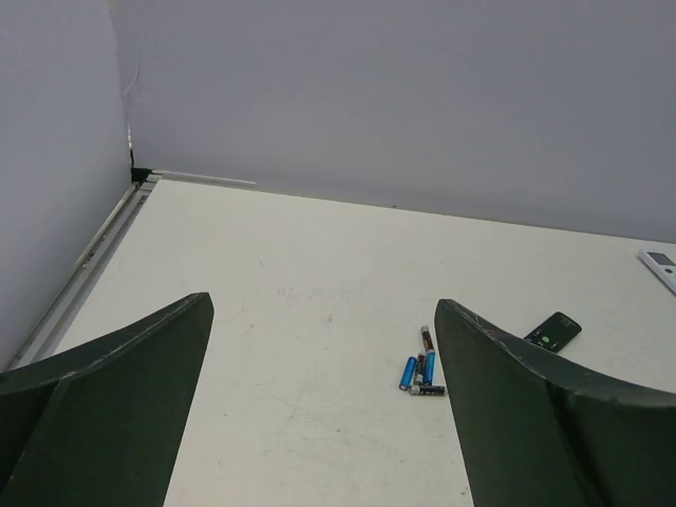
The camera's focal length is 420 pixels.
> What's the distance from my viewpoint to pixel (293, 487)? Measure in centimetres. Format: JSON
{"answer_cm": 35.6}
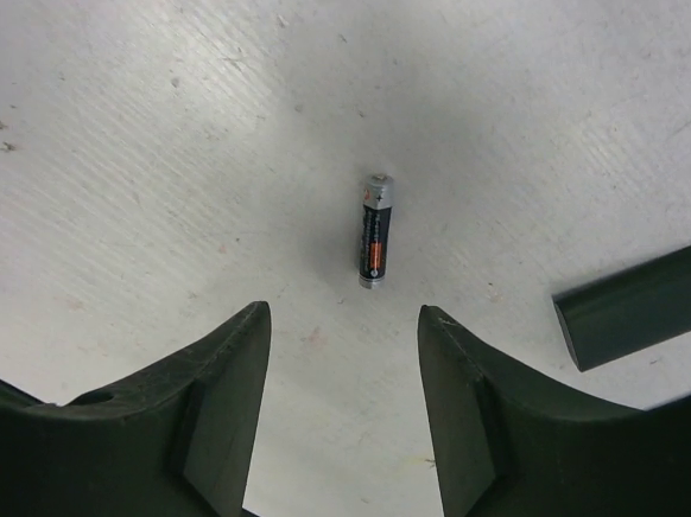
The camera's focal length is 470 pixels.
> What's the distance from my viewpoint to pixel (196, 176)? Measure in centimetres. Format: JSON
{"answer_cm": 16.4}
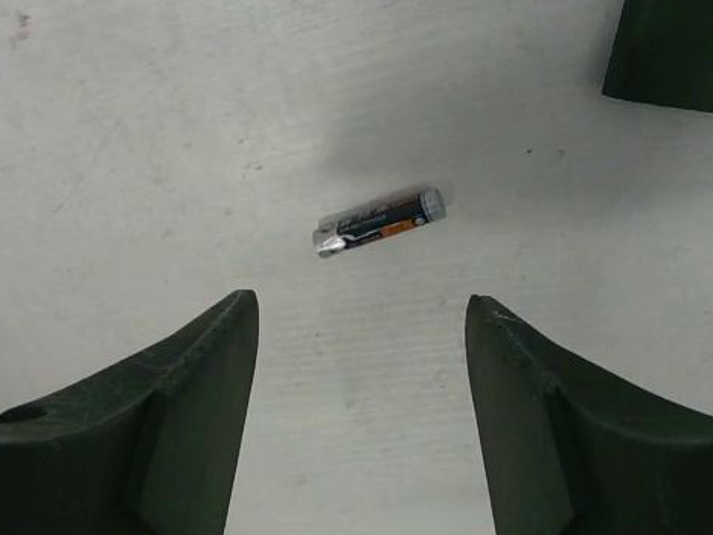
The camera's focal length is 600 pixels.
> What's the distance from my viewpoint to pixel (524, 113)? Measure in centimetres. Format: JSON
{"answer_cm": 16.7}
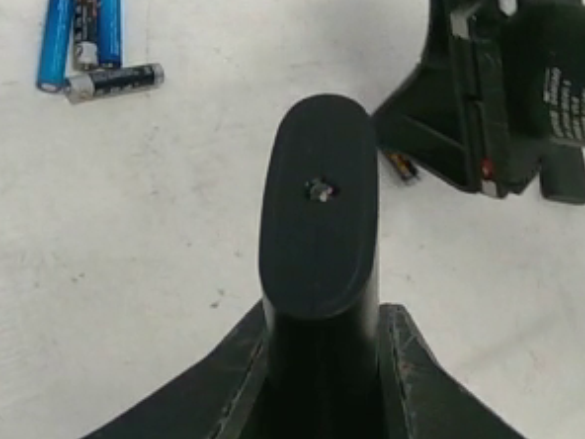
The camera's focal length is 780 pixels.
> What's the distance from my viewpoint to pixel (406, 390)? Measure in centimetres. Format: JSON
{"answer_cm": 9.5}
